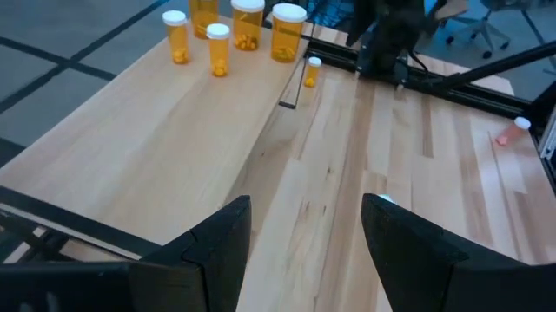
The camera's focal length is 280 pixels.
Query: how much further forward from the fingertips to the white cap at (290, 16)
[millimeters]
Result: Approximately 308mm.
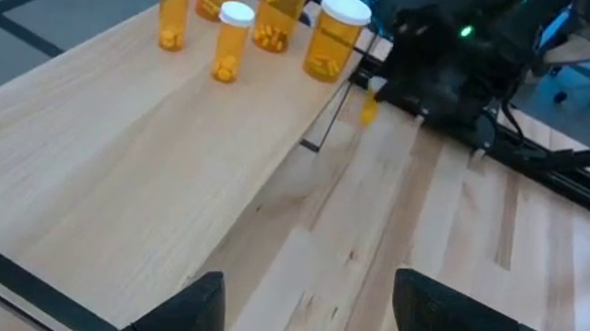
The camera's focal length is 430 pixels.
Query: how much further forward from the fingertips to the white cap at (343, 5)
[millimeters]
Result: Approximately 319mm.
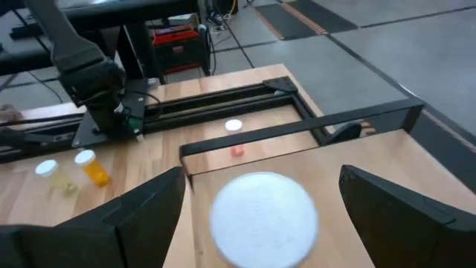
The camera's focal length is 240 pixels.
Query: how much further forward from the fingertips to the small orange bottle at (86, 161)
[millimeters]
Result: Approximately 216mm.
